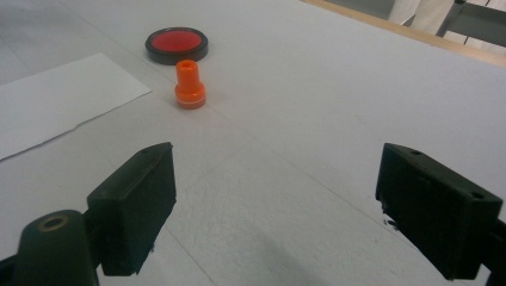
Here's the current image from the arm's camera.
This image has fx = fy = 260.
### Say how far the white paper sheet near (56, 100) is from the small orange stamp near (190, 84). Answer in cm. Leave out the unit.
12

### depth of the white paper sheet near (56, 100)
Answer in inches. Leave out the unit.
9

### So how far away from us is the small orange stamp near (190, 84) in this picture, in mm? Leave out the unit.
213

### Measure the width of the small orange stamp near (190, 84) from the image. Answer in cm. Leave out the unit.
2

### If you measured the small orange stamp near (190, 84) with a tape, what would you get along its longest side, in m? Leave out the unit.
0.04

